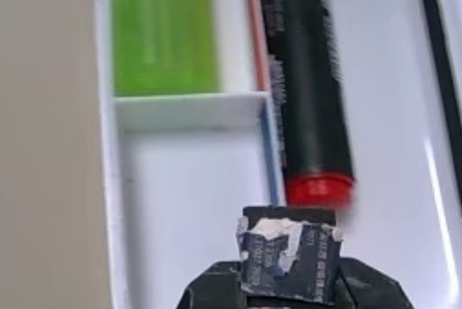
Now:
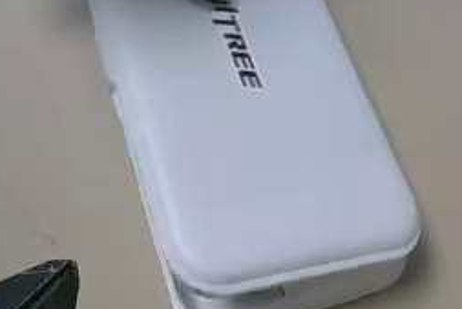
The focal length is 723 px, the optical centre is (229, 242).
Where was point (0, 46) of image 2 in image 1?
out of view
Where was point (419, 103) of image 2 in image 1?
out of view
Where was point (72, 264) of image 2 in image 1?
on the gripper
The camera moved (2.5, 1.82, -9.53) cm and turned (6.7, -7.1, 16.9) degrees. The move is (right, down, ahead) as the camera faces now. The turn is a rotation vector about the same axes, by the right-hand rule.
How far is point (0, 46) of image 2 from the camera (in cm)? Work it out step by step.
Same point in image 1: out of view, so can't triangulate
Depth by eye ≈ 31.1 cm
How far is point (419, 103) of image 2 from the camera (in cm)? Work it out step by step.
Same point in image 1: out of view, so can't triangulate
Depth by eye ≈ 28.0 cm
